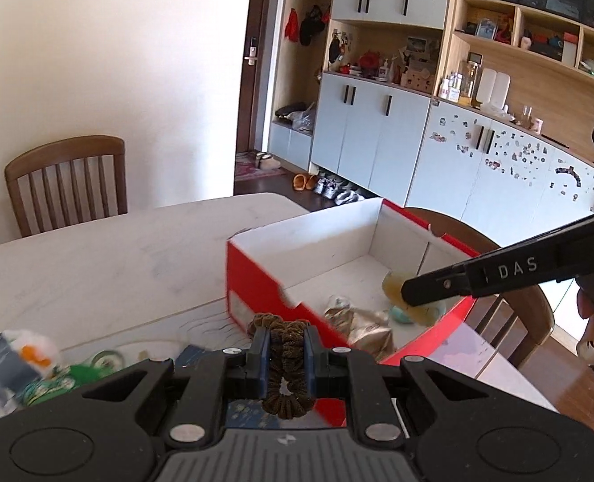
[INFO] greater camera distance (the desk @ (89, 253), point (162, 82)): point (162, 82)
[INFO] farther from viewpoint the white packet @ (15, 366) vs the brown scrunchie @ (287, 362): white packet
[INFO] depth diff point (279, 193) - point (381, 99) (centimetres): 58
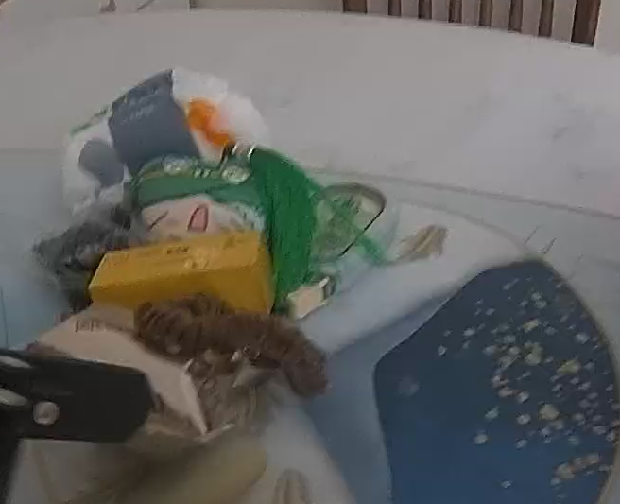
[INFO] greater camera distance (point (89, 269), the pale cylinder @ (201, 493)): point (89, 269)
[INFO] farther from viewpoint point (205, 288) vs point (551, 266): point (551, 266)
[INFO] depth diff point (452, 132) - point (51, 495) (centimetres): 22
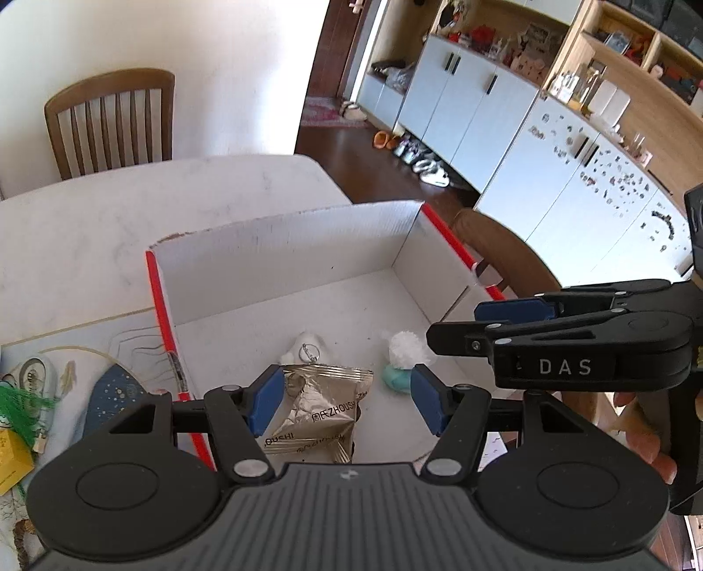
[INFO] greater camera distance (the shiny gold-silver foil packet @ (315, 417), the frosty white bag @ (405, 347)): frosty white bag
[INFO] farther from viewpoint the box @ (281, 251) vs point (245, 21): point (245, 21)
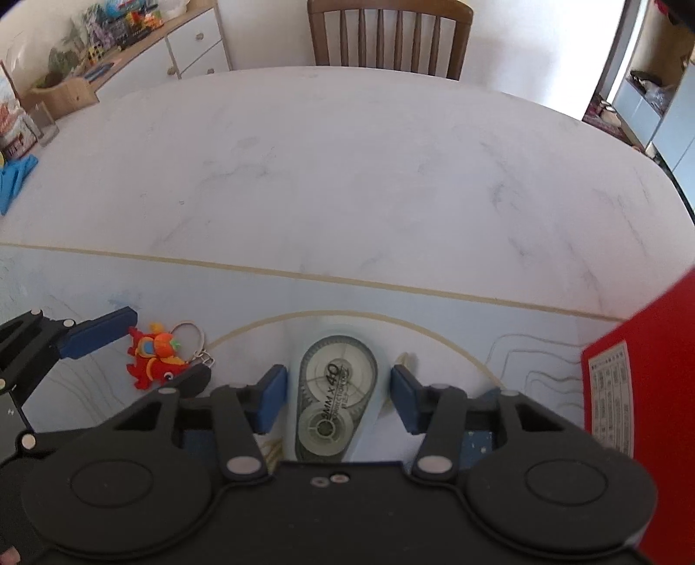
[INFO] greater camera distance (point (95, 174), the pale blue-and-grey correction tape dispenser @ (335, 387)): point (95, 174)
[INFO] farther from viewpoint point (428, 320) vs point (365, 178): point (365, 178)
